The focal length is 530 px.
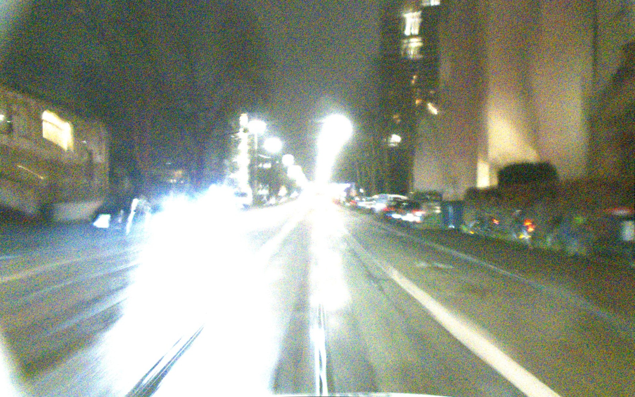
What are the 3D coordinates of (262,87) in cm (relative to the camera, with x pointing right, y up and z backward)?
(-409, 691, -3597)

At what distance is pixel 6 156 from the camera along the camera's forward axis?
108 feet

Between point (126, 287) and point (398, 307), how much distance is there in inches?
172

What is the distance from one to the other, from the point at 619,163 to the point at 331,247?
442 inches

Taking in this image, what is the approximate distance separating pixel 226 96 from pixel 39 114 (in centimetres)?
1295

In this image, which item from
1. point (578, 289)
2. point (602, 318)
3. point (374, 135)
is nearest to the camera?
point (602, 318)

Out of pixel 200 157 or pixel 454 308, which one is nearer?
pixel 454 308

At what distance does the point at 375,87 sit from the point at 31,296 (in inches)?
1907

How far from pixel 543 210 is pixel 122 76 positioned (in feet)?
73.9

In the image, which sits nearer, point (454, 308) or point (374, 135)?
point (454, 308)

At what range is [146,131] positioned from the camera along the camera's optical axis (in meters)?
29.1

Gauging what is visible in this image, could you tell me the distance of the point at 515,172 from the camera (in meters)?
21.5

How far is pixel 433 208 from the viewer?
2959 cm

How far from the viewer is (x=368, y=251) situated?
15.5m

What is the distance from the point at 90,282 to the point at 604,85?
22885 millimetres

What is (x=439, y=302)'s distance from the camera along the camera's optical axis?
785cm

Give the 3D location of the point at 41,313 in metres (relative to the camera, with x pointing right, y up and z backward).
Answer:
(-3.62, -1.45, -6.89)

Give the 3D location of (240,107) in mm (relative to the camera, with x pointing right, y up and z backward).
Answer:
(-5725, 5862, -37164)

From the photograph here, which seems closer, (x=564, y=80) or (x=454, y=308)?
(x=454, y=308)

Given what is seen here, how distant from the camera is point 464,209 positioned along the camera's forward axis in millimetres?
24458

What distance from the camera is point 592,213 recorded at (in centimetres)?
1331

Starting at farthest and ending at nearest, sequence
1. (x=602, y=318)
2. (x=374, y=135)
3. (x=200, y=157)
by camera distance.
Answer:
(x=200, y=157) > (x=374, y=135) > (x=602, y=318)

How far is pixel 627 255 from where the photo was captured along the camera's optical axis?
40.0ft
